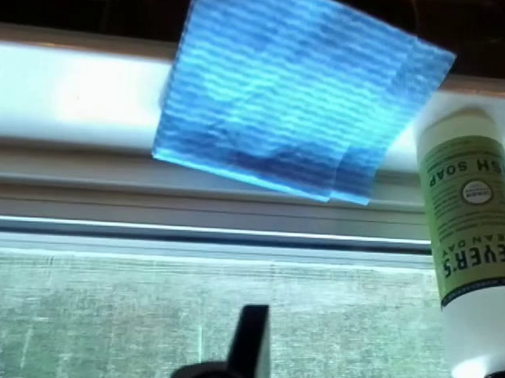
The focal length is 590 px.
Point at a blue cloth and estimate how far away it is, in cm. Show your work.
Location: (294, 94)
Edges: (176, 55), (407, 126)
Apparent span = sqrt((407 - 176)^2 + (126 - 55)^2) = 242 px
Physical span ≈ 15.9 cm
Distance from the camera = focal length * physical span / apparent span = 590 * 15.9 / 242 = 38.8 cm
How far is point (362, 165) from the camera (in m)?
0.434
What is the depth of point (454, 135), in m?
0.398
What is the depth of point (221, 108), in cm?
37.6
